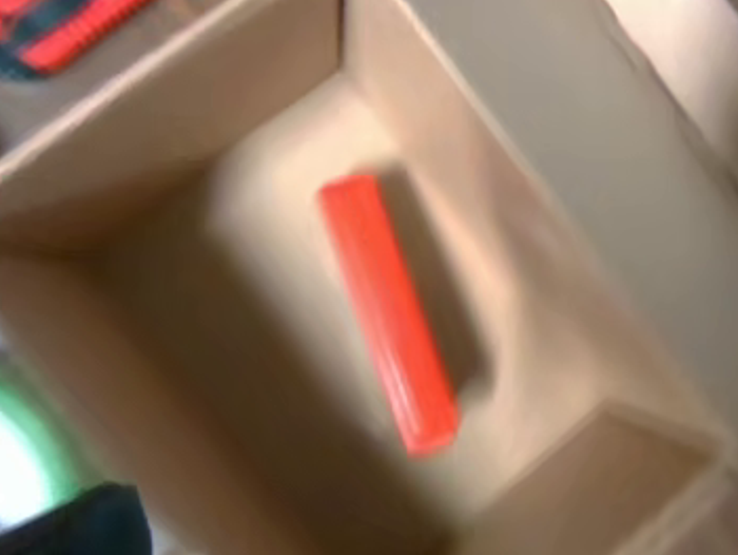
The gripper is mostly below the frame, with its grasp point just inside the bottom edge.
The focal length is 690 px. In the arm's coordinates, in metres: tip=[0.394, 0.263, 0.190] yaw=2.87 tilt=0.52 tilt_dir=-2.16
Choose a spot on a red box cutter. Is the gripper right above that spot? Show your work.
Red box cutter: pixel (22, 28)
Going straight down, the gripper lands at: (394, 403)
Offset right in the picture ≈ -0.145 m
Offset up in the picture ≈ 0.143 m
Picture right, in the arm's axes = (cos(yaw), sin(yaw)) = (cos(2.87), sin(2.87)) = (-0.963, 0.268)
Picture up, in the arm's axes = (-sin(yaw), cos(yaw)) = (-0.268, -0.963)
Move = offset right × picture right + offset up × picture up = -0.145 × (-0.963, 0.268) + 0.143 × (-0.268, -0.963) = (0.101, -0.177) m
Target = tip + move = (0.394, 0.263) + (0.101, -0.177) = (0.495, 0.086) m
Length of the move = √(0.101² + (-0.177)²) = 0.204 m
Lined up (within 0.02 m)? 0.204 ≥ 0.02, so no
